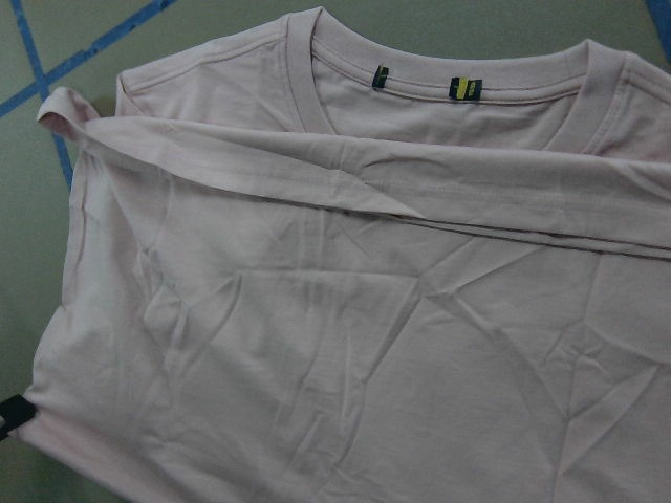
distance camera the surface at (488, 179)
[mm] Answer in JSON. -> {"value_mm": 270}
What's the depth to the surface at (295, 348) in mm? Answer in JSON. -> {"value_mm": 309}
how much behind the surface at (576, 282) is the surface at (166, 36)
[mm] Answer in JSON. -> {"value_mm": 80}
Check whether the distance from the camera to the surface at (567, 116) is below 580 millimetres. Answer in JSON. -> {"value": true}
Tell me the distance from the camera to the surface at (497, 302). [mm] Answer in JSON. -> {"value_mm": 273}
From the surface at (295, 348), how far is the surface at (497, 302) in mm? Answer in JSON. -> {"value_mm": 127}
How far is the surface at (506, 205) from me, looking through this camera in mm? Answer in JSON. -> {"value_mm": 267}
